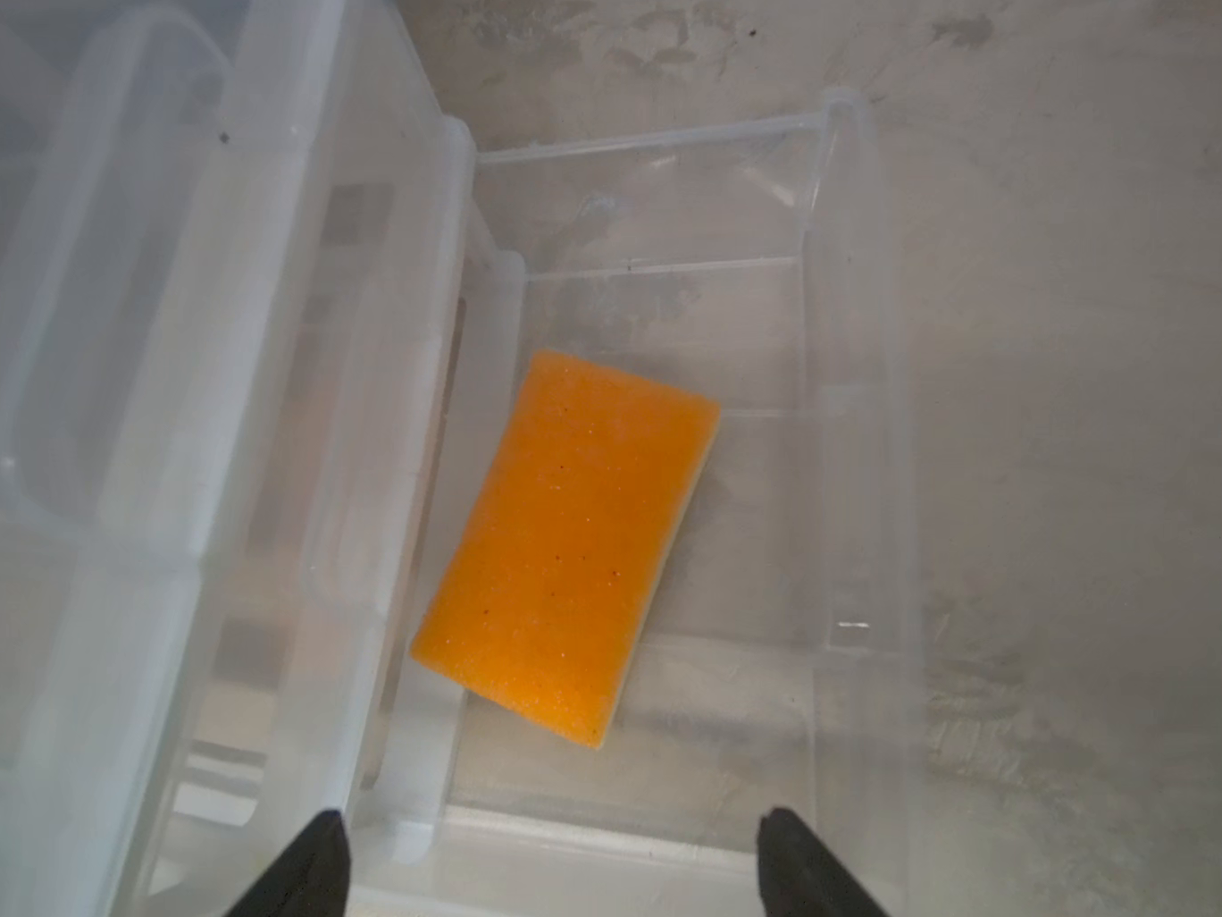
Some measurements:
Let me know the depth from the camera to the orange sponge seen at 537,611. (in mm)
The depth is 204 millimeters.

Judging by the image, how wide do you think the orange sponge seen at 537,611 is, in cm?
About 7 centimeters, judging by the image.

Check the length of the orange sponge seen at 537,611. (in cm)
Best guess, 12 centimeters.

